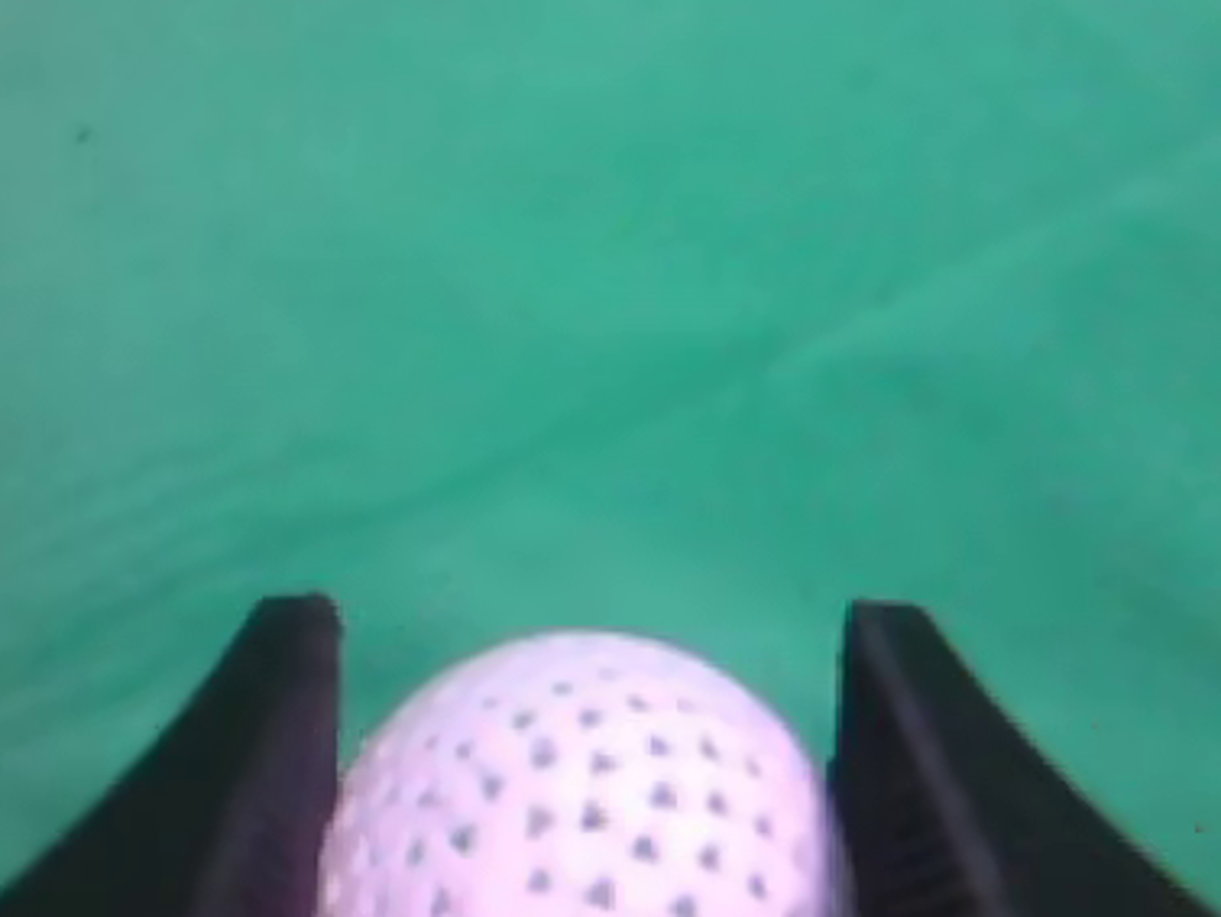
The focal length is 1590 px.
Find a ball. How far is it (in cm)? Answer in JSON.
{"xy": [581, 892], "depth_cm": 9.8}
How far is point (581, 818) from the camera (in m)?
0.100
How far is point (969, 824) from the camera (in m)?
0.087
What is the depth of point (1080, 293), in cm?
18.8
